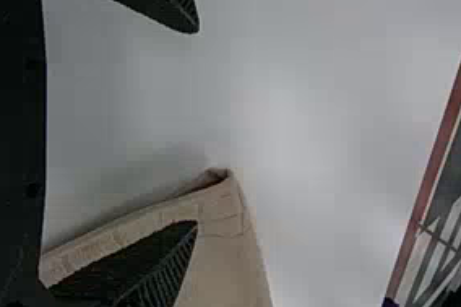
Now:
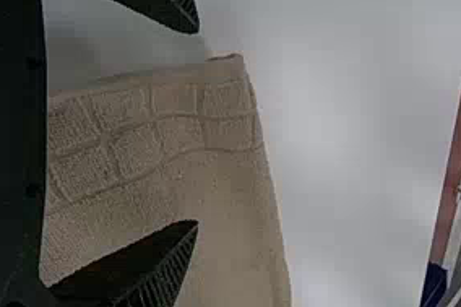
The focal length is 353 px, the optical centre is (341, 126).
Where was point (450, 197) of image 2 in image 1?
[411, 231]
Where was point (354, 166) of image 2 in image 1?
[332, 225]
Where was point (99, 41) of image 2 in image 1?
[171, 151]
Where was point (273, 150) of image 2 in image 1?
[272, 217]
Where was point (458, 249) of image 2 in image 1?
[412, 283]
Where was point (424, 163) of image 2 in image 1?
[390, 219]
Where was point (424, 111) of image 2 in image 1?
[395, 178]
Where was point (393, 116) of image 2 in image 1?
[369, 184]
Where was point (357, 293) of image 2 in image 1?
out of view
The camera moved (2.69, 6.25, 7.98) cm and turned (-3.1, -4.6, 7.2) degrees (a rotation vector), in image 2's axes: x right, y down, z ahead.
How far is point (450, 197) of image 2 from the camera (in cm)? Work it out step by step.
In image 1: (411, 231)
Lens distortion: small
Without the rotation = (411, 231) rotated by (3.1, 4.6, -7.2) degrees = (451, 201)
Disparity in y = 201 - 197 = 4 px, too small to triangulate
Depth by eye ≈ 369.2 cm
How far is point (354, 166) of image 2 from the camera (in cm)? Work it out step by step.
In image 1: (332, 225)
Lens distortion: small
Without the rotation = (332, 225) rotated by (3.1, 4.6, -7.2) degrees = (371, 204)
Disparity in y = 204 - 166 = 38 px
Pixels from centre = 204 - 126 = 78 px
Depth = (focal length · move down - pixels from centre · move ahead) / disparity = (353 · 6.25 - 78 · 7.98) / 38 = (2206.25 - 622.44) / 38 = 1583.81 / 38 = 41.7 cm
